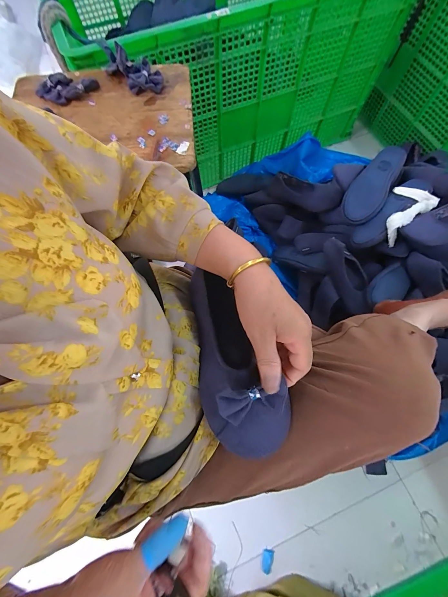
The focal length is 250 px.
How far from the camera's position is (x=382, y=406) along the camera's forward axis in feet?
0.836

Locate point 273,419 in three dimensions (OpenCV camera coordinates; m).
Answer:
(0.052, 0.127, 0.268)

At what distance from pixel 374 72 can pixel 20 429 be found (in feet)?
4.497

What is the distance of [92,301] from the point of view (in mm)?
193

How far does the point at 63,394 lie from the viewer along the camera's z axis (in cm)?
18.1

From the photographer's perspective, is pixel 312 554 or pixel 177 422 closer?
pixel 177 422

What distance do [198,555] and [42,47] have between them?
2.440 metres

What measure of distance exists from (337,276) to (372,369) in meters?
0.515

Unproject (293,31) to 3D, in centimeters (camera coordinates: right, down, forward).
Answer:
(19.3, -74.4, 70.6)

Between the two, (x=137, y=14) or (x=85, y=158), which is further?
(x=137, y=14)

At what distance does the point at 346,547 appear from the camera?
2.344ft

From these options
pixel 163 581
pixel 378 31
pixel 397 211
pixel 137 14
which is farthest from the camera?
pixel 137 14

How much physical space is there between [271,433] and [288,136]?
1.178 meters

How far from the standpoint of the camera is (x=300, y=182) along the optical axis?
2.883 ft

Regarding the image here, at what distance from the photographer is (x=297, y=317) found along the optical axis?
0.807 ft

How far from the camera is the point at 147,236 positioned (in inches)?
11.73

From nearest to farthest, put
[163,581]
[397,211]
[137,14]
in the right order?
[163,581] < [397,211] < [137,14]

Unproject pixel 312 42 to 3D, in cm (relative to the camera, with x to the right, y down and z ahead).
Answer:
(26.3, -76.1, 75.4)

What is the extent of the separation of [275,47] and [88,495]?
3.471 feet

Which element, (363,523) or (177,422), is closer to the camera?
(177,422)

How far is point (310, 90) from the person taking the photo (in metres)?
0.902

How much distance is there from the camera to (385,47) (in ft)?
2.818

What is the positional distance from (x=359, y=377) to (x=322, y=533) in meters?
0.744
